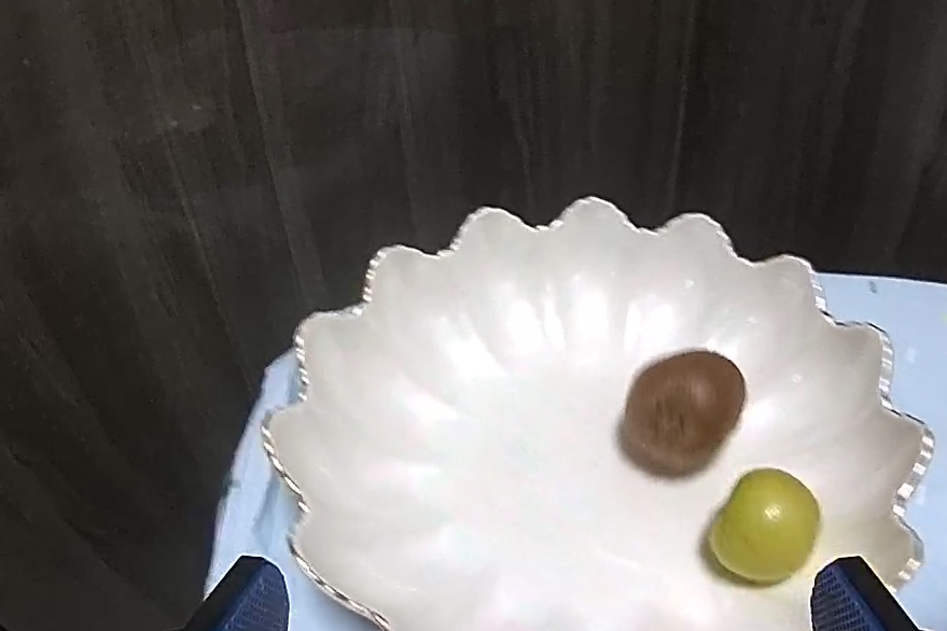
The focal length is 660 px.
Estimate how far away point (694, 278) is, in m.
0.37
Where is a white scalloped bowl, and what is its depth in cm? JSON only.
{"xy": [476, 512], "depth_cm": 30.4}
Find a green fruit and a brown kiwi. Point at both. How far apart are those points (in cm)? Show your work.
Green fruit: pixel (763, 531), depth ≈ 24.7 cm
Brown kiwi: pixel (685, 400), depth ≈ 29.9 cm
Gap across the image ≈ 5.5 cm
Depth gap = 29.9 - 24.7 = 5.2 cm
Total distance = sqrt(gap across the image^2 + depth gap^2) = sqrt(5.5^2 + 5.2^2) = 7.6 cm
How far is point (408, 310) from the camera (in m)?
0.34
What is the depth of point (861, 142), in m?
0.52
